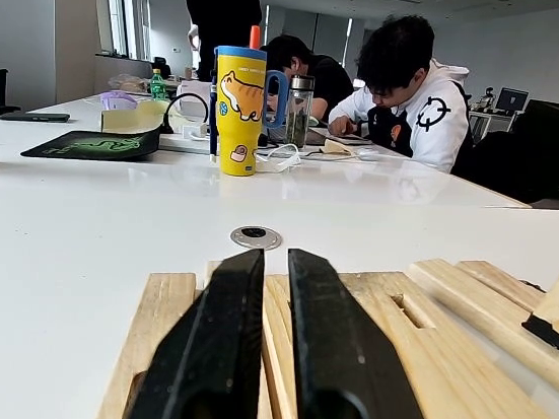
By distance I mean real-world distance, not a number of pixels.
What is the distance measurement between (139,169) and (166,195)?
0.14m

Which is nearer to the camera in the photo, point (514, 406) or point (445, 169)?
point (514, 406)

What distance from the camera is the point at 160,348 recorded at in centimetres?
5.9

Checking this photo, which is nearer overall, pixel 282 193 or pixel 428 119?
pixel 282 193

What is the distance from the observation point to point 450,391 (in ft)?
0.52

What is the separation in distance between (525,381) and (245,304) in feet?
0.77

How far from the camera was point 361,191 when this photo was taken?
571 millimetres

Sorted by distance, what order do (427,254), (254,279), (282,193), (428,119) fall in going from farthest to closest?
(428,119)
(282,193)
(427,254)
(254,279)

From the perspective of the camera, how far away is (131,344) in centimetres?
16.5

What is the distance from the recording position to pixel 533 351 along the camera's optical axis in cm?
20.2

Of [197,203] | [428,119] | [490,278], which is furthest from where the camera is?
[428,119]

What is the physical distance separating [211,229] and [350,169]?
0.46m

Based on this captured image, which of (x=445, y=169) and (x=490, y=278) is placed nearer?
(x=490, y=278)

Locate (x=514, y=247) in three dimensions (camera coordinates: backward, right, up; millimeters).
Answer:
(-407, 307, -50)

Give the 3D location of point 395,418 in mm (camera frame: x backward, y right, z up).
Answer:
(-46, 18, -33)

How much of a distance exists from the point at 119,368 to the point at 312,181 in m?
0.49

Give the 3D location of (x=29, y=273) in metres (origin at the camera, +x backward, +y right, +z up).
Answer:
(-0.243, -0.204, -0.052)

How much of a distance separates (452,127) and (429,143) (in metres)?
0.08

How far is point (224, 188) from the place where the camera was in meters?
0.50

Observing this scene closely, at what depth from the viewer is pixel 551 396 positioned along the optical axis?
0.616 feet

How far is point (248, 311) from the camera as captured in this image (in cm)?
6.5

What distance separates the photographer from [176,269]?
0.891 ft
